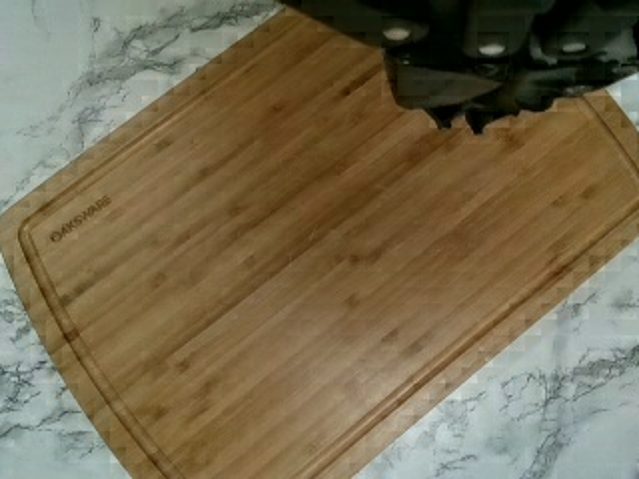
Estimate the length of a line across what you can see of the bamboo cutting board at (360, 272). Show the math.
Actual size ≈ 29.4 cm
Edge pixels: (206, 65), (449, 392)
Size in pixels = √((449 - 206)² + (392 - 65)²) = 407 px
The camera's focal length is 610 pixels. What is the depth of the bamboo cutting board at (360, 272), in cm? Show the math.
Distance = focal length · actual size / size in pixels = 610 · 29.4 / 407 = 44.1 cm
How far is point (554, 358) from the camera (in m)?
0.418
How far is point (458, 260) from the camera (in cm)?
42.4
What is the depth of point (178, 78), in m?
0.481
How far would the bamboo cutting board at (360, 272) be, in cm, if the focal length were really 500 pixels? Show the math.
Distance = focal length · actual size / size in pixels = 500 · 29.4 / 407 = 36.1 cm
